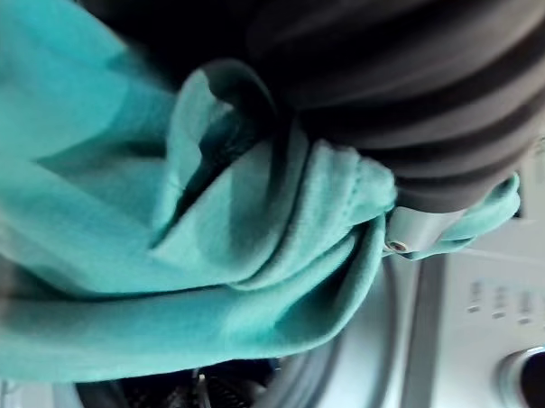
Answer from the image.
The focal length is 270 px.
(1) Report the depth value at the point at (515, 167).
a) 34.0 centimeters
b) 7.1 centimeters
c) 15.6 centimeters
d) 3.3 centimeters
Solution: b
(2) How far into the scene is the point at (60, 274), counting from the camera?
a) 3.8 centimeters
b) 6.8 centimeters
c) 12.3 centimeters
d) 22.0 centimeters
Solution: b
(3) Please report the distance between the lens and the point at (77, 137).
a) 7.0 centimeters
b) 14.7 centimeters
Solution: a
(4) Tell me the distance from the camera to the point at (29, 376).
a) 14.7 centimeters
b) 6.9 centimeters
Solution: b
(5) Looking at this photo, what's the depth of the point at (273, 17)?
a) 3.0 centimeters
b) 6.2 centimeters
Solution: b
